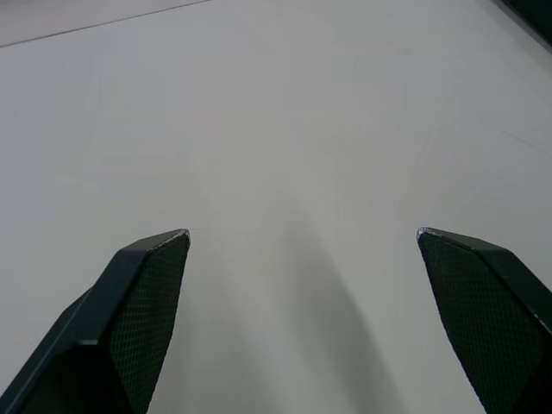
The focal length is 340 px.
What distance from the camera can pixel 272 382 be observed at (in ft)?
0.421

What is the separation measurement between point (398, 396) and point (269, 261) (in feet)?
0.243

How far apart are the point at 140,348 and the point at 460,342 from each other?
0.234 ft

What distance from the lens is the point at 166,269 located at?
0.267 ft

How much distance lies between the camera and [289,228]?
16.9 cm

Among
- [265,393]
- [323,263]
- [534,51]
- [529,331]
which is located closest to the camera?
[529,331]

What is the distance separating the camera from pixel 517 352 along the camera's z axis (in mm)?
61

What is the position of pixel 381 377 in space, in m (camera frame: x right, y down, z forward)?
(0.041, 0.065, 0.129)

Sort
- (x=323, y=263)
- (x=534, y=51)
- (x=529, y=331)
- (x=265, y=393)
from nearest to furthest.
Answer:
(x=529, y=331)
(x=265, y=393)
(x=323, y=263)
(x=534, y=51)

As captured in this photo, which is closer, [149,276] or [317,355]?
[149,276]

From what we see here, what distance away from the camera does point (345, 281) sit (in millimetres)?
152

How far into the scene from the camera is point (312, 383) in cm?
12.9

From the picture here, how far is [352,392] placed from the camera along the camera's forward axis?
5.02 inches

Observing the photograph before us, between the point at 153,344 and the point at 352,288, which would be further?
the point at 352,288

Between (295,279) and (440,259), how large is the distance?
0.251 ft

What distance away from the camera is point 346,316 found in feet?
0.471

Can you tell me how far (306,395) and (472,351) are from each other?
0.239 feet

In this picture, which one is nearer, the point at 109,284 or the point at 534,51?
the point at 109,284

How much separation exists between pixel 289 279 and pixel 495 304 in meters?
0.096

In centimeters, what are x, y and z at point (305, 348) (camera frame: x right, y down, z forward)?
(1.3, 5.7, 13.6)

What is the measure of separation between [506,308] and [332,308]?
8.8 centimetres

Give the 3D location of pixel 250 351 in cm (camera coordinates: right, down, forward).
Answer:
(-0.9, 5.7, 13.4)

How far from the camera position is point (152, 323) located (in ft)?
0.234
